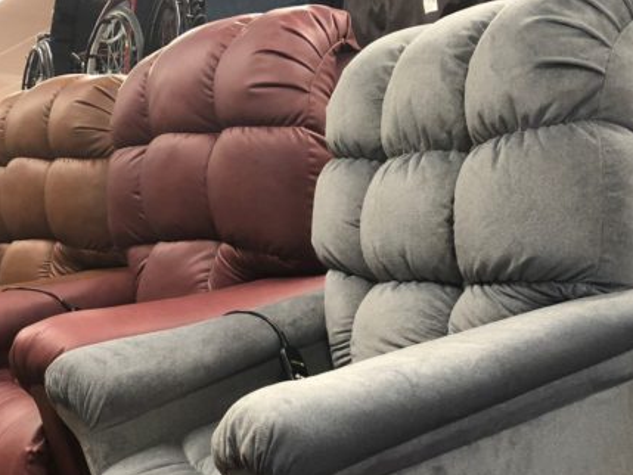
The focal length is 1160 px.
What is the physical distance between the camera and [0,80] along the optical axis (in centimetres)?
1246

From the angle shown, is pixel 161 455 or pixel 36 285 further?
pixel 36 285

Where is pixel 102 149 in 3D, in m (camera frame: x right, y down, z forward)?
(-0.56, -0.23, 3.04)

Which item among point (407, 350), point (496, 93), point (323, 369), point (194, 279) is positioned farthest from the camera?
point (194, 279)

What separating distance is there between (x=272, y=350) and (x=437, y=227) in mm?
356

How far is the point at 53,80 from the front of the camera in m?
3.34

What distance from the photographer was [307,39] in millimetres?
2279

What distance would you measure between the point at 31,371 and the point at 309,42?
2.82 feet

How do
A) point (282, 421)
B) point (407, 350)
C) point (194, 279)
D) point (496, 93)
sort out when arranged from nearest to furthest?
1. point (282, 421)
2. point (407, 350)
3. point (496, 93)
4. point (194, 279)

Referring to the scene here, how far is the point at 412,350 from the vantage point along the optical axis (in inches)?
49.1

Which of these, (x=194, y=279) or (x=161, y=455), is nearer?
(x=161, y=455)

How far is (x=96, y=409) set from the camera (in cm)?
160

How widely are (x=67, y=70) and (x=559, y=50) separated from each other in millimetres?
3731

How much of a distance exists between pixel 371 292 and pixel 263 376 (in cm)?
22

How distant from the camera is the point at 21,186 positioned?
10.8 feet

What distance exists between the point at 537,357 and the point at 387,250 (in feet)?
1.71

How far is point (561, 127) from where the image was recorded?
146cm

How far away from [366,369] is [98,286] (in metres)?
1.46

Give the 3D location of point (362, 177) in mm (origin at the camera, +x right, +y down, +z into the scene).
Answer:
(73, -94, 1893)

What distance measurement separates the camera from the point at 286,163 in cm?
218

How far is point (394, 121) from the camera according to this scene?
178 centimetres

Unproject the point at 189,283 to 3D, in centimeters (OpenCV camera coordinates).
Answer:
(-26, 10, 238)

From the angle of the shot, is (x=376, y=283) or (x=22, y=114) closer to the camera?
(x=376, y=283)
